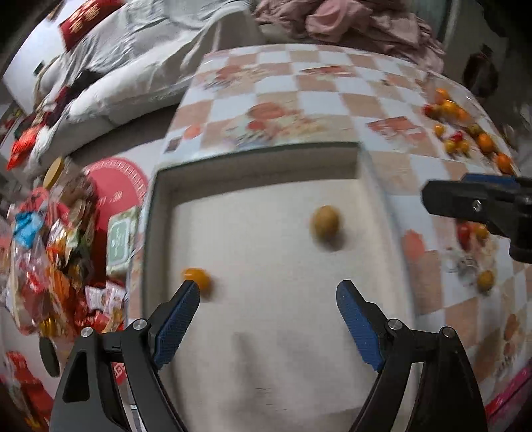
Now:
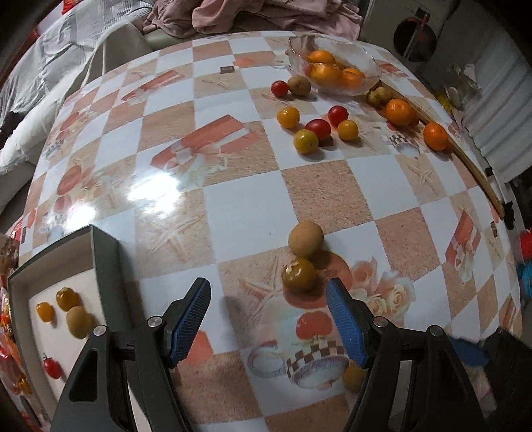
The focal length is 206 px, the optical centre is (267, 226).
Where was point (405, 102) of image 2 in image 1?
[488, 137]
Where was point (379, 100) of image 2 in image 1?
[475, 132]
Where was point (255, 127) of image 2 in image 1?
[422, 130]
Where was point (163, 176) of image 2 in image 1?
[380, 138]
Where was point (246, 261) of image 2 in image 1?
hidden
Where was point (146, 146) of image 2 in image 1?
[356, 114]
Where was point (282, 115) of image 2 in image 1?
[437, 128]
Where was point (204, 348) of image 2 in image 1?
[422, 247]
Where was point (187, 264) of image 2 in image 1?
[409, 192]
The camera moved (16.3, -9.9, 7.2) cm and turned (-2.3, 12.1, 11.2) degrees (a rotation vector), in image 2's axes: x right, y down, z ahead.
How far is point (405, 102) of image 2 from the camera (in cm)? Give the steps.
Match in image 1: (488, 137)
Lens distortion: too large to triangulate
Estimated depth ≈ 17.7 cm
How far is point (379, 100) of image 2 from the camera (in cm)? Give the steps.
Match in image 1: (475, 132)
Lens distortion: too large to triangulate
Estimated depth ≈ 19.9 cm
